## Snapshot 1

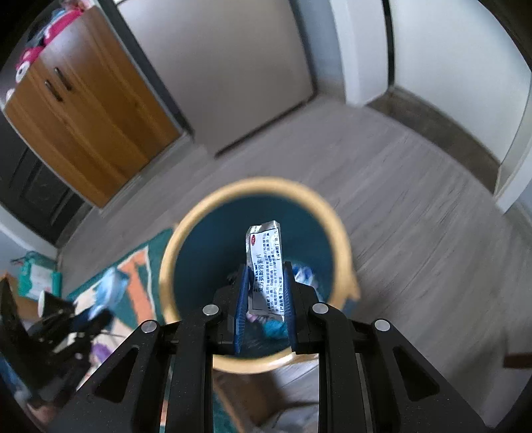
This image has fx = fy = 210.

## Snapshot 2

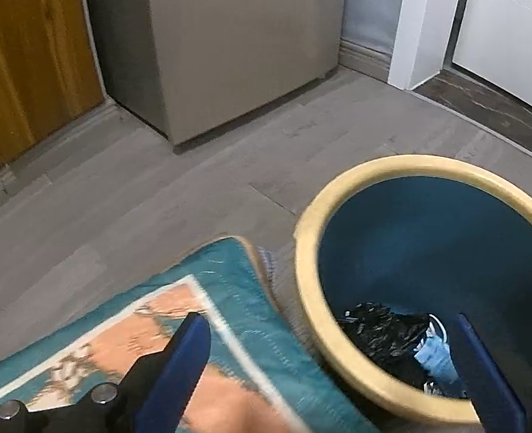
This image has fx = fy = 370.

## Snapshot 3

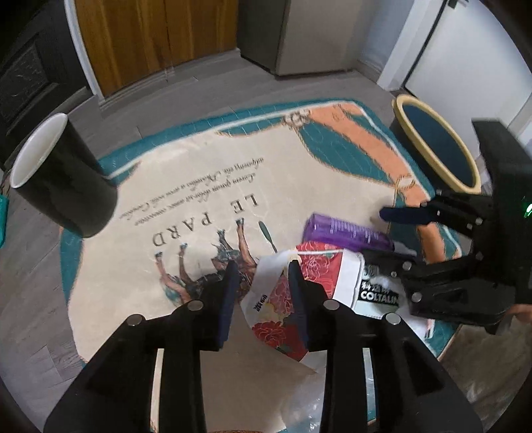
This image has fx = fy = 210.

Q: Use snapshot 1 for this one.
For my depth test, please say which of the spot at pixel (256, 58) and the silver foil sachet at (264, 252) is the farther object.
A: The spot at pixel (256, 58), by depth.
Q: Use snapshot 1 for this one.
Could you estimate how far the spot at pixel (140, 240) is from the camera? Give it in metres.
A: That's 0.713 m.
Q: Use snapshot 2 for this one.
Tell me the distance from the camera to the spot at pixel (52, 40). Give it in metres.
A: Looks like 0.634 m.
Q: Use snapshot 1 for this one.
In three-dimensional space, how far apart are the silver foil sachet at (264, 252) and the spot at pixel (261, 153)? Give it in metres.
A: Just about 0.672 m.
